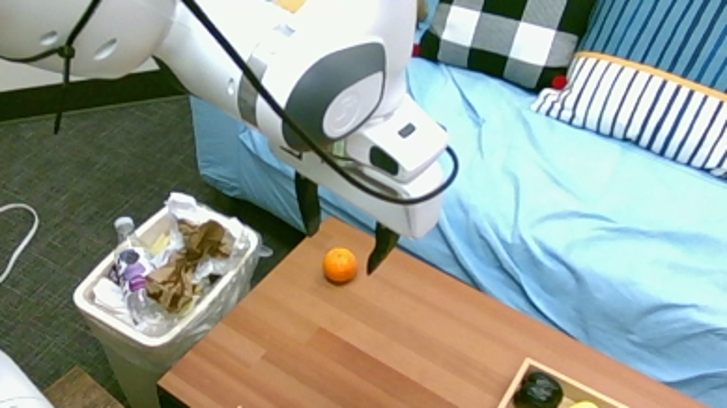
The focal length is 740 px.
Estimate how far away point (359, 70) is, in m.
0.572
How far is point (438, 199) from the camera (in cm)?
71.7
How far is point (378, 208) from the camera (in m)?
0.745
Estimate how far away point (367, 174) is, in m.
0.734
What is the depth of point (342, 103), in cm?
58.1
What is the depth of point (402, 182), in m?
0.687
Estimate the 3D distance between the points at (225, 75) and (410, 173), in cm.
19.0
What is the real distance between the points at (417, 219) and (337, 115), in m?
0.171
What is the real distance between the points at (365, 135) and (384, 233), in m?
0.134
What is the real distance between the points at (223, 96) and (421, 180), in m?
0.202
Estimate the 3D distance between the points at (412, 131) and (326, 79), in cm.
14.9
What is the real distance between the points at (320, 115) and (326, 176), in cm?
20.6
